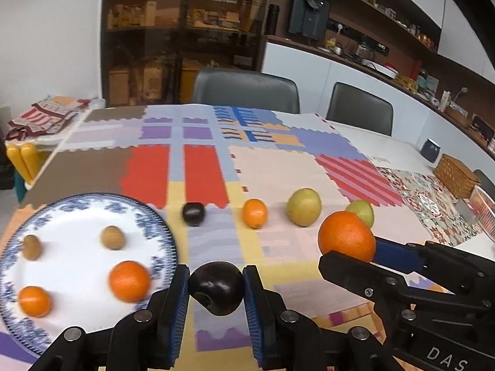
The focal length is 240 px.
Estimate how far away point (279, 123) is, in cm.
60.4
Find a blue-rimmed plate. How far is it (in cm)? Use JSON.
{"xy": [156, 219], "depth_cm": 27.2}
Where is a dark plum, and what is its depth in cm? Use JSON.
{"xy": [216, 288], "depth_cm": 11.0}
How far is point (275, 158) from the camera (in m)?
0.45
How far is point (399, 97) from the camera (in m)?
1.14
